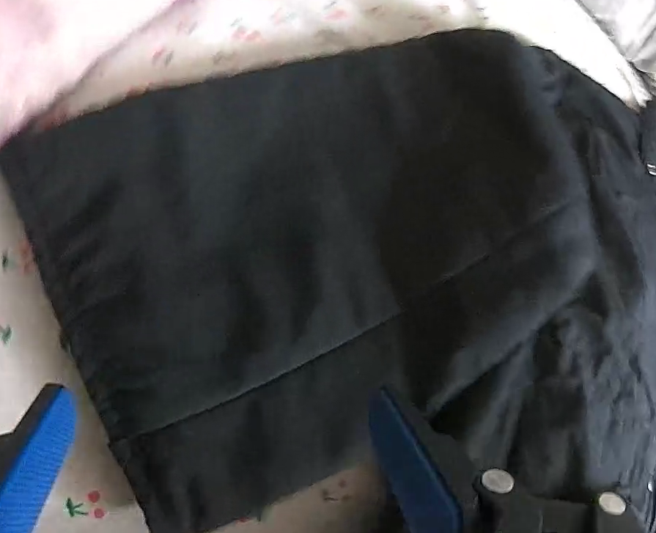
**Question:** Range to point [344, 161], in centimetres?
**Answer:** 19.5 centimetres.

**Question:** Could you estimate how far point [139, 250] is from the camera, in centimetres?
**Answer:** 14.0 centimetres.

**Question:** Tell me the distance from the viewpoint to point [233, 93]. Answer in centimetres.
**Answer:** 18.6 centimetres.

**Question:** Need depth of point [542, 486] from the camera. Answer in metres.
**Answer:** 0.195 metres.

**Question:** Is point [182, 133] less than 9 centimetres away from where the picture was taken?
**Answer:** No.

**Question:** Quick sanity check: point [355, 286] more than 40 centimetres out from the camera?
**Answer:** No.

